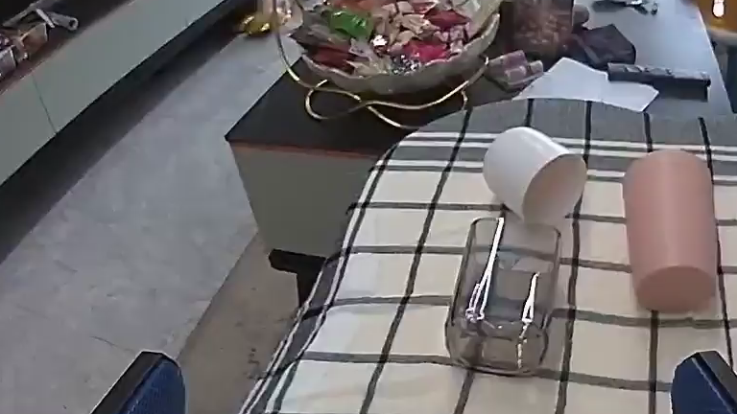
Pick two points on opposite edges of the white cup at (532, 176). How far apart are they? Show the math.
Actual span ≈ 8.5 cm
Opposite edges: (487, 151), (577, 202)
Span in the image = √((577 - 487)² + (202 - 151)²) = 103 px
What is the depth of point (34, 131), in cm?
126.3
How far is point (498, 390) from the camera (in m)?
0.360
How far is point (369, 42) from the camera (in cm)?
76.3
